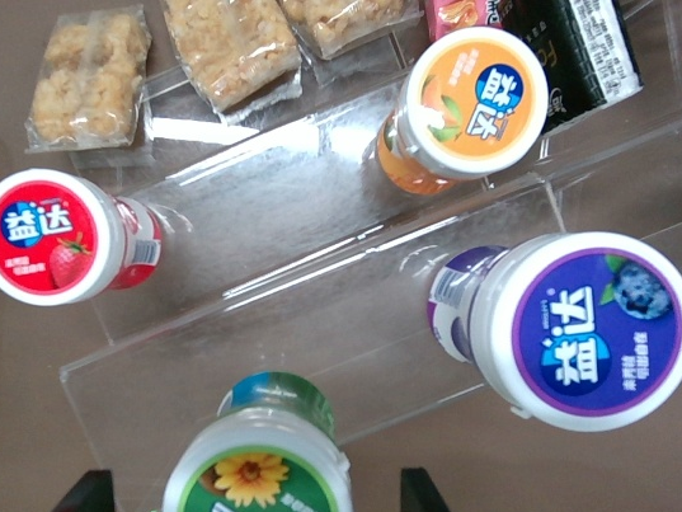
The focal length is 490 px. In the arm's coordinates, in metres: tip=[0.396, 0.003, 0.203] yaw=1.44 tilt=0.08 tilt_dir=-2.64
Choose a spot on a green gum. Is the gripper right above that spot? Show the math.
Green gum: pixel (258, 511)
Going straight down, the gripper lands at: (261, 473)
Error right in the image ≈ 0.001 m
Error up in the image ≈ -0.002 m
Image right, in the arm's axes = (cos(yaw), sin(yaw)) = (cos(1.44), sin(1.44)) = (0.130, 0.991)
Image up, in the arm's axes = (-sin(yaw), cos(yaw)) = (-0.991, 0.130)
Move = error right · image right + error up · image up = 0.001 · (0.130, 0.991) + (-0.002) · (-0.991, 0.130) = (0.002, 0.001) m
New position = tip + move = (0.396, 0.003) + (0.002, 0.001) = (0.398, 0.004) m
Distance to move = √(0.002² + 0.001²) = 0.002 m
Lined up (within 0.02 m)? 0.002 < 0.02, so yes
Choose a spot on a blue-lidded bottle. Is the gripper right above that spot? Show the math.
Blue-lidded bottle: pixel (586, 330)
Going straight down, the gripper lands at: (261, 473)
Error right in the image ≈ 0.090 m
Error up in the image ≈ 0.047 m
Image right, in the arm's axes = (cos(yaw), sin(yaw)) = (cos(1.44), sin(1.44)) = (0.130, 0.991)
Image up, in the arm's axes = (-sin(yaw), cos(yaw)) = (-0.991, 0.130)
Move = error right · image right + error up · image up = 0.090 · (0.130, 0.991) + 0.047 · (-0.991, 0.130) = (-0.035, 0.095) m
New position = tip + move = (0.396, 0.003) + (-0.035, 0.095) = (0.361, 0.098) m
Distance to move = √((-0.035)² + 0.095²) = 0.101 m
Lined up (within 0.02 m)? 0.101 ≥ 0.02, so no
